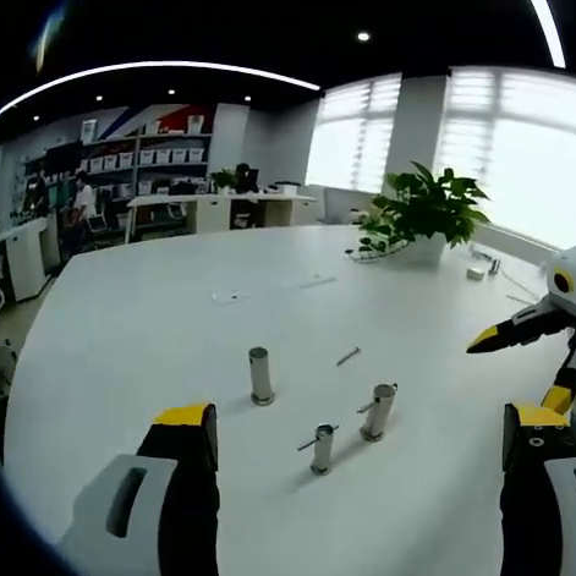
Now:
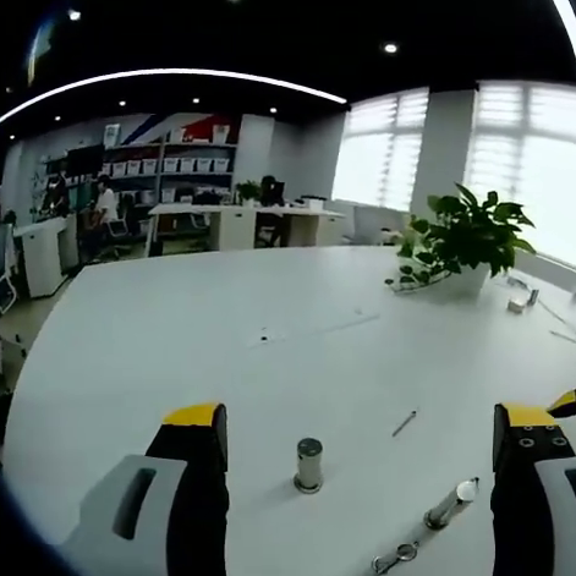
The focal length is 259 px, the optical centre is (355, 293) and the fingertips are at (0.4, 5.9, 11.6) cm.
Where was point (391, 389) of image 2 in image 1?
[340, 332]
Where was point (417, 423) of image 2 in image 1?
[360, 357]
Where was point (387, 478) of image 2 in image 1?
[329, 396]
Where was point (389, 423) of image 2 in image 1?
[335, 356]
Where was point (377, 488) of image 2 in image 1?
[320, 403]
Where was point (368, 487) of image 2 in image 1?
[313, 402]
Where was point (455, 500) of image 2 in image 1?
[374, 400]
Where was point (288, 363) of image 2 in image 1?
[250, 315]
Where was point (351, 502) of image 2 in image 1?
[297, 412]
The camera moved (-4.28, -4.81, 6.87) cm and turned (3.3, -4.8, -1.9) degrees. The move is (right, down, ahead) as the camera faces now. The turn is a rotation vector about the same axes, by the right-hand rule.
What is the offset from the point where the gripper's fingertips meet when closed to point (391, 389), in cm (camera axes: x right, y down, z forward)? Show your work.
In image 1: (340, 332)
Lens distortion: too large to triangulate
Depth ~ 34.1 cm
Right of the camera ~ 5.1 cm
Down from the camera ~ 13.3 cm
From the fingertips = (right, down, depth) - fingertips = (5.1, 13.3, 34.1) - (0.4, 5.9, 11.6) = (4.7, 7.4, 22.5) cm
Between the fingers? no
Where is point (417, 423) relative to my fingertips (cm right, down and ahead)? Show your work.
In image 1: (360, 357)
Lens distortion: too large to triangulate
Depth ~ 28.4 cm
Right of the camera ~ 7.6 cm
Down from the camera ~ 16.0 cm
From the fingertips = (right, down, depth) - fingertips = (7.6, 16.0, 28.4) - (0.4, 5.9, 11.6) = (7.2, 10.1, 16.8) cm
Between the fingers? no
